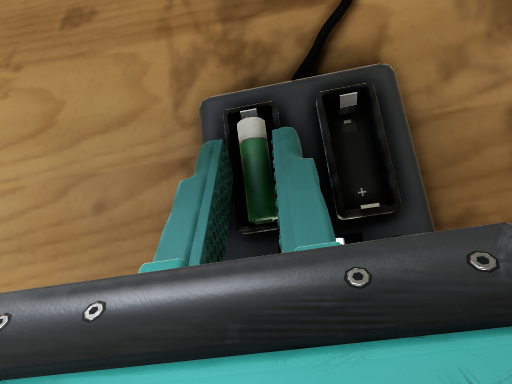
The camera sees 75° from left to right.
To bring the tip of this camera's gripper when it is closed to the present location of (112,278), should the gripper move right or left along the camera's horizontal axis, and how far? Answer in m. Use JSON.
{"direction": "left", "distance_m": 0.029}

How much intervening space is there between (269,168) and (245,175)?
0.038 ft

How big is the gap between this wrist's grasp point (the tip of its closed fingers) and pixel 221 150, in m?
0.017

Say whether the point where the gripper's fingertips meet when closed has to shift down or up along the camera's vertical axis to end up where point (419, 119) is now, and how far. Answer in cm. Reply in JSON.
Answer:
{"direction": "up", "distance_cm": 2.4}

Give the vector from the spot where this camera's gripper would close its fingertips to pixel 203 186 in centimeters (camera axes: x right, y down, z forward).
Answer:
(-1.6, 1.6, -3.5)

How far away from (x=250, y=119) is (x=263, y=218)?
4.8cm

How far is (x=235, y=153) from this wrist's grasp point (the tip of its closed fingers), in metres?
0.023

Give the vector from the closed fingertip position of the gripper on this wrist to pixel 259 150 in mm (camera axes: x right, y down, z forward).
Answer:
(4, -2, 3)

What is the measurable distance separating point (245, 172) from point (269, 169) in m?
0.011

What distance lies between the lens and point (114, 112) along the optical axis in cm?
22.5

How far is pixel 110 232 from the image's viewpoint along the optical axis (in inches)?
8.13

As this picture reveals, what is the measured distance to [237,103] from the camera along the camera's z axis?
7.15 inches

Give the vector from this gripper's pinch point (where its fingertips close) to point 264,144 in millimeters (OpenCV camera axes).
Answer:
(6, -5, 5)

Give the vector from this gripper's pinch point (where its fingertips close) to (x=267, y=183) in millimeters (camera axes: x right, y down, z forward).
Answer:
(7, 14, 0)

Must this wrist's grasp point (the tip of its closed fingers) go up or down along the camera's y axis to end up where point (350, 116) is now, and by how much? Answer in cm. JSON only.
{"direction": "up", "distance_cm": 2.1}

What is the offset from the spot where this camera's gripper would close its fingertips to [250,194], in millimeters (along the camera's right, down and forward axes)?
(-1, 19, 0)

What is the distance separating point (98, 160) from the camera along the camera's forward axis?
0.718 ft

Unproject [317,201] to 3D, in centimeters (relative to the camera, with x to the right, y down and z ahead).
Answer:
(1.8, 0.3, 9.8)

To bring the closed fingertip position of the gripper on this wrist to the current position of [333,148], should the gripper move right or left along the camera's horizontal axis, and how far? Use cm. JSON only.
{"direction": "right", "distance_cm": 4.1}

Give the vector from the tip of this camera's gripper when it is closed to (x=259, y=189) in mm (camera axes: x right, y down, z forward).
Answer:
(4, 17, -2)
